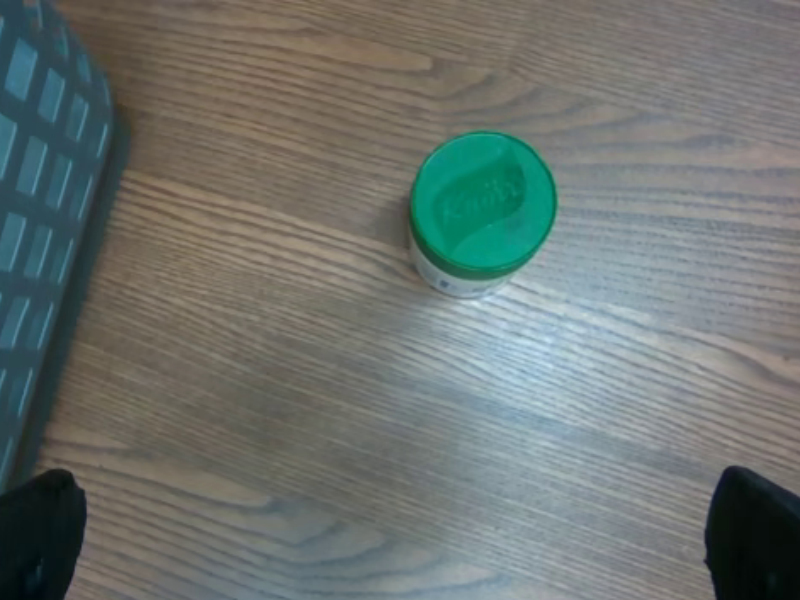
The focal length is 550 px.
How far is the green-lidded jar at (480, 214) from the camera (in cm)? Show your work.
Actual span ≈ 6.3 cm
Endpoints: (411, 214), (556, 214)
Apparent span = 556 - 411 = 145 px
Depth = focal length * actual span / apparent span = 550 * 6.3 / 145 = 23.9 cm
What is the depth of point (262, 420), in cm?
32.5
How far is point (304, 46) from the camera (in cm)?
35.2
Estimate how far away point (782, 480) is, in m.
0.300
